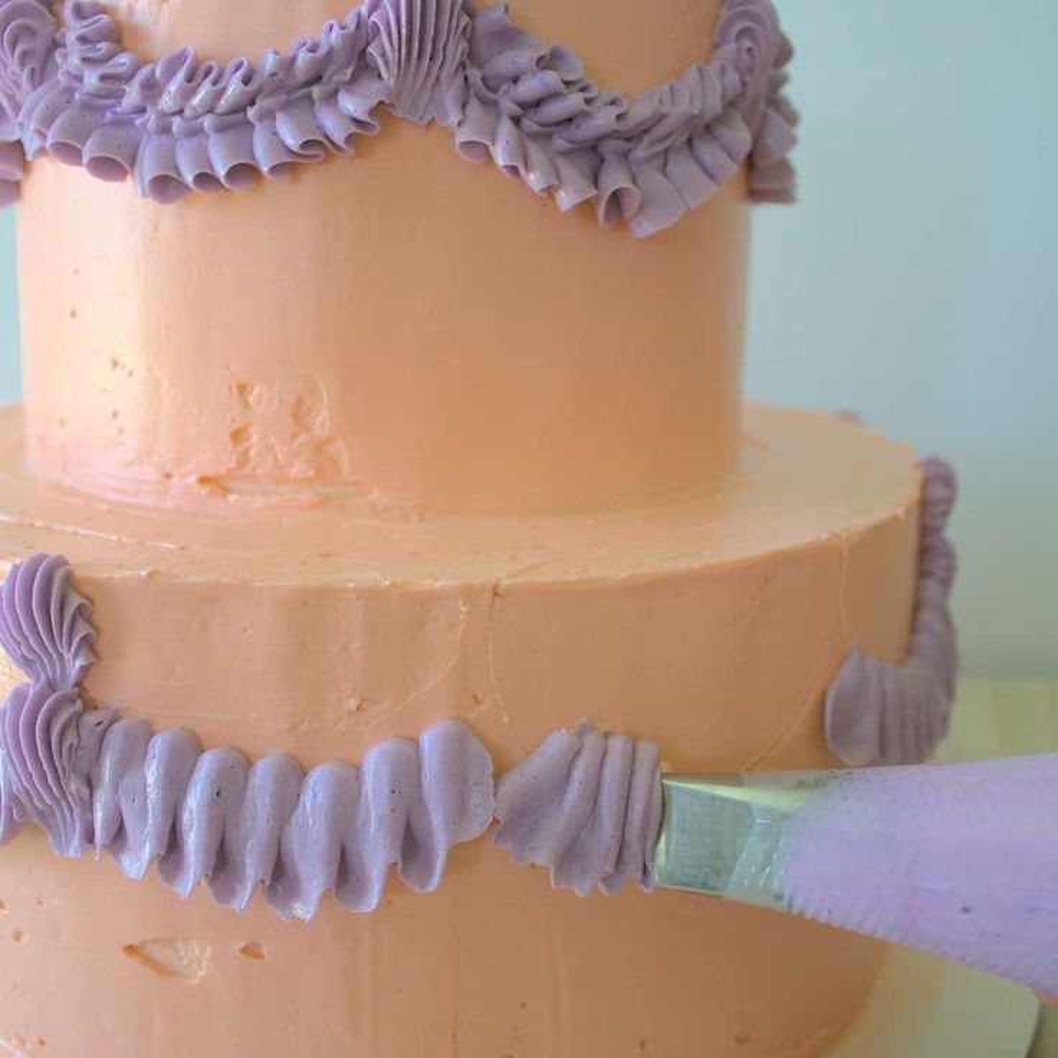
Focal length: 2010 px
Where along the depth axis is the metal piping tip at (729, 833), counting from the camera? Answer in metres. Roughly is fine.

0.29 m

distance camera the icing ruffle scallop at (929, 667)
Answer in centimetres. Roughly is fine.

35 cm

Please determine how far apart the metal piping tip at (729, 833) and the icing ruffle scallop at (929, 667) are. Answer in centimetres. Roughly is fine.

7 cm

